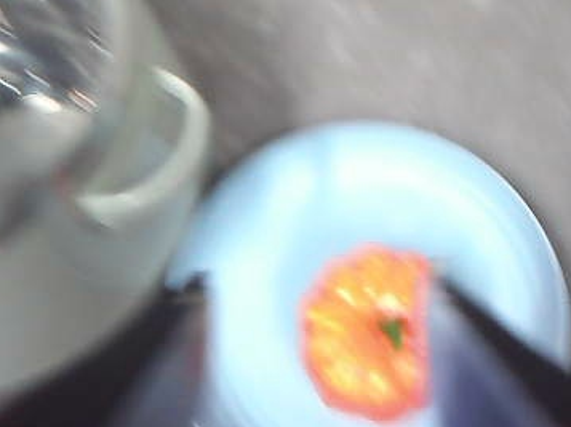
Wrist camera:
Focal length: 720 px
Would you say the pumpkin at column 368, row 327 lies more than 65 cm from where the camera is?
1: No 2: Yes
1
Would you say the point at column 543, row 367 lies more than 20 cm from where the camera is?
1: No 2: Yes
1
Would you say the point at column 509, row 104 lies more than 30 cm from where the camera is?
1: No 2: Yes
2
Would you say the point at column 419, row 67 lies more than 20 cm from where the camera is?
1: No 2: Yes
2
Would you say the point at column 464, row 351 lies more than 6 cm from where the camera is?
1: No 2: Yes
2
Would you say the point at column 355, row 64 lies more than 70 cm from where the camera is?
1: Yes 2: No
2
